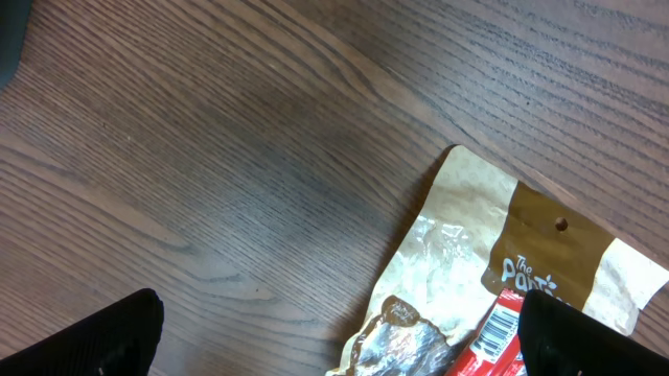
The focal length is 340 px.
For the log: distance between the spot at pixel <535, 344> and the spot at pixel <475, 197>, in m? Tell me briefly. Around 0.118 meters.
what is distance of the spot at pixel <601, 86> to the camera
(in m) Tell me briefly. Estimated at 0.173 meters.
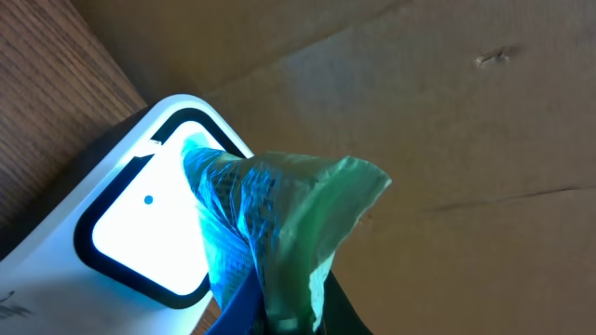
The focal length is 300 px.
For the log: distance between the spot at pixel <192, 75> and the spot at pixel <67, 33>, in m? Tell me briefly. Around 0.076 meters.
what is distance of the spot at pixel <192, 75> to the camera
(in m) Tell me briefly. Estimated at 0.217 meters.
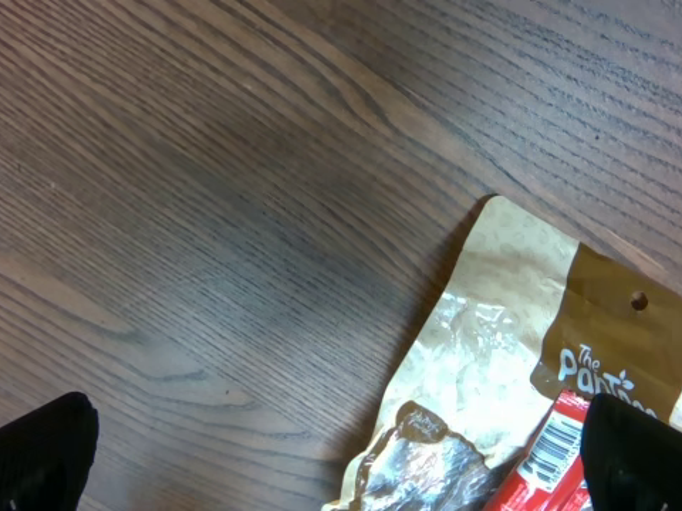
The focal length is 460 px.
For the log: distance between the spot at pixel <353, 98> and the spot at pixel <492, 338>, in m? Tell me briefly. Around 0.112 meters.
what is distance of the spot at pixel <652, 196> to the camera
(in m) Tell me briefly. Estimated at 0.186 meters.
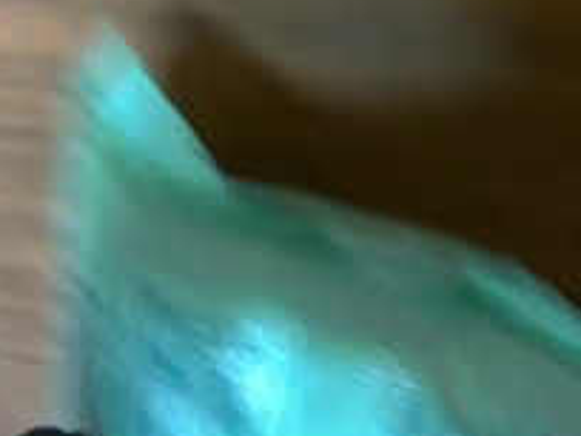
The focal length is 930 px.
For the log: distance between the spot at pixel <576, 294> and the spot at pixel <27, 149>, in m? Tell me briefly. Around 0.072 meters.
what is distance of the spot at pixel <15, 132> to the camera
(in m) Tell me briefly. Estimated at 0.125 meters.
